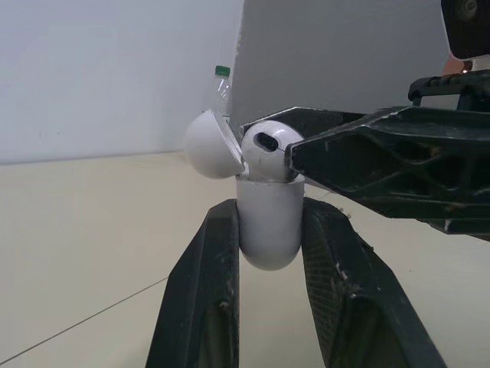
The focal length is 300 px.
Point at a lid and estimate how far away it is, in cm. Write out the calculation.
Pixel: (208, 145)
Edges: (195, 118), (225, 177)
Apparent size = sqrt((225 - 195)^2 + (177 - 118)^2) = 66 px
True size ≈ 1.7 cm
Depth = focal length * true size / apparent size = 300 * 1.7 / 66 = 7.7 cm
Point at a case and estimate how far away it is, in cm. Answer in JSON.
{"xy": [268, 231], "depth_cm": 8.2}
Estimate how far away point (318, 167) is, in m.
0.075
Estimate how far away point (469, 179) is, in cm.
6.8
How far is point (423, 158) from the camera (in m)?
0.066
